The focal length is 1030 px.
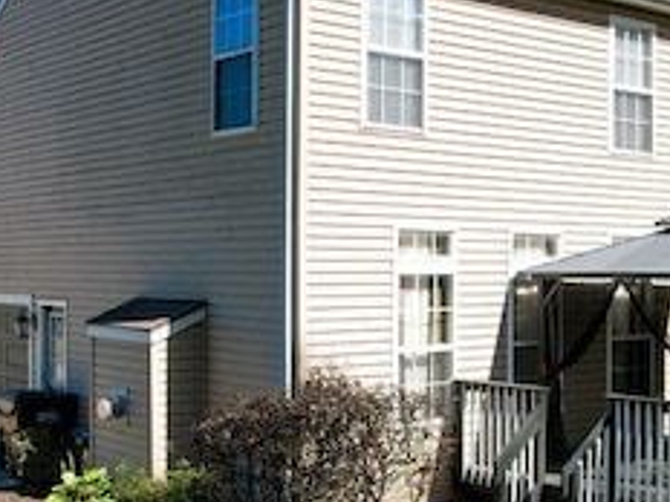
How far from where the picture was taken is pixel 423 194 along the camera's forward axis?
1039 cm

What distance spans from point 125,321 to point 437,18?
4478 mm

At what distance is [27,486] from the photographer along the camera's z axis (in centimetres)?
1215

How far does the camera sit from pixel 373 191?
10027mm

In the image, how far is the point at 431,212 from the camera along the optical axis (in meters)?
10.4

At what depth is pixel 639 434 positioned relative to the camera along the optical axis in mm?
8908

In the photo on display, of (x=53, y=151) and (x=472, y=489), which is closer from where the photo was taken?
(x=472, y=489)

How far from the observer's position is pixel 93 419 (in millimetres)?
11224

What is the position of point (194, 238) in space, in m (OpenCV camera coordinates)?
(-1.46, -0.14, 10.93)

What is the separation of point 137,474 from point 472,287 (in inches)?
153

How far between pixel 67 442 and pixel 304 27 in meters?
5.84

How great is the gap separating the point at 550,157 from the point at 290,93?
11.3ft

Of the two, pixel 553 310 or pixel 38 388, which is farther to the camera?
pixel 38 388

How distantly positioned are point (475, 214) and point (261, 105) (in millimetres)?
2526

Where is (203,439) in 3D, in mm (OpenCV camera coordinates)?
(-1138, 1655, 9077)

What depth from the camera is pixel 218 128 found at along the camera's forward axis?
1064 cm

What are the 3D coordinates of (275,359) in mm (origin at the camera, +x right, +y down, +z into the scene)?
(-542, 1012, 9658)

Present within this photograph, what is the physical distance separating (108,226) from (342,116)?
3959 mm

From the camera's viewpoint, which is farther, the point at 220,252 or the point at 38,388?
the point at 38,388

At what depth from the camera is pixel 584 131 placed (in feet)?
38.9

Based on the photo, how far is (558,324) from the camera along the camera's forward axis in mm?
11163
